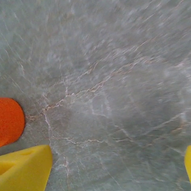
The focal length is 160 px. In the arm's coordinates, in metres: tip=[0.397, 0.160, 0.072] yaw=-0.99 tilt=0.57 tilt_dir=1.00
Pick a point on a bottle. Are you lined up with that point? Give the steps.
Bottle: at (3, 121)
Going straight down, the gripper lands at: (133, 135)
Gap right in the picture ≈ -0.120 m
Gap up in the picture ≈ 0.012 m
Picture right, in the arm's axes = (cos(yaw), sin(yaw)) = (cos(-0.99), sin(-0.99)) = (0.549, -0.836)
Picture up, in the arm's axes = (-sin(yaw), cos(yaw)) = (0.836, 0.549)
Move = gap right · picture right + gap up · picture up = -0.120 · (0.549, -0.836) + 0.012 · (0.836, 0.549) = (-0.056, 0.107) m
Target = tip + move = (0.397, 0.160) + (-0.056, 0.107) = (0.341, 0.267) m
Distance to move = √((-0.056)² + 0.107²) = 0.121 m
Lined up (within 0.02 m)? 0.121 ≥ 0.02, so no
